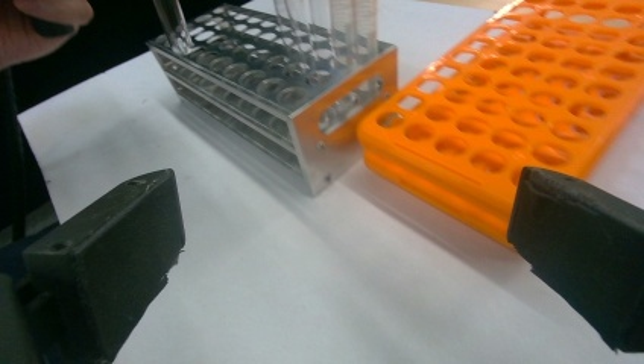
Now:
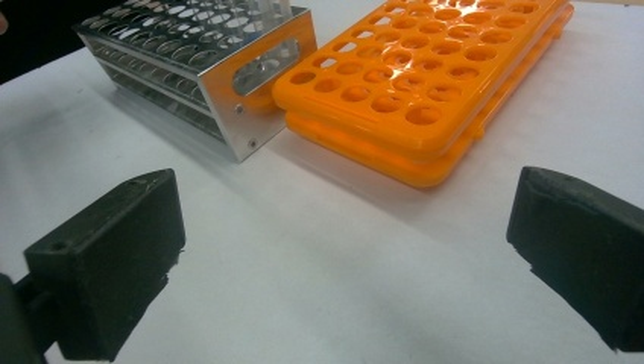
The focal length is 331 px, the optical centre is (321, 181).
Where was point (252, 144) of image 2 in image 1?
[327, 179]
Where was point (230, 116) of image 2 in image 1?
[312, 153]
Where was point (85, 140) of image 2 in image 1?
[154, 155]
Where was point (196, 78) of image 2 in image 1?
[287, 118]
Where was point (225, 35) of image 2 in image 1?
[310, 70]
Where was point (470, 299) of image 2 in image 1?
out of view
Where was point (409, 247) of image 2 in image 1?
[504, 315]
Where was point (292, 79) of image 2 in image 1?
[378, 120]
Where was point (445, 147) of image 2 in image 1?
hidden
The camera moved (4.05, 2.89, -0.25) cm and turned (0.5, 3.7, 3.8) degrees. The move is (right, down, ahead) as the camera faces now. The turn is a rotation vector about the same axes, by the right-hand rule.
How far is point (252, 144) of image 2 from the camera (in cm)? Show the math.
Same point in image 1: (327, 179)
Lens distortion: small
Corrected for the turn = (327, 179) rotated by (-0.5, -3.7, -3.8) degrees = (306, 182)
Parallax in x = 306 - 252 = 54 px
Pixels from centre = 306 - 321 = -15 px
Depth = (focal length · move right - pixels from centre · move ahead) / parallax = (331 · 4.05 - (-15) · (-0.25)) / 54 = (1340.55 - 3.75) / 54 = 1336.8 / 54 = 24.8 cm
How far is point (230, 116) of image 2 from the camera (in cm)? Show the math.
Same point in image 1: (312, 153)
Lens distortion: small
Corrected for the turn = (312, 153) rotated by (-0.5, -3.7, -3.8) degrees = (289, 157)
Parallax in x = 289 - 230 = 59 px
Pixels from centre = 289 - 321 = -32 px
Depth = (focal length · move right - pixels from centre · move ahead) / parallax = (331 · 4.05 - (-32) · (-0.25)) / 59 = (1340.55 - 8) / 59 = 1332.55 / 59 = 22.6 cm
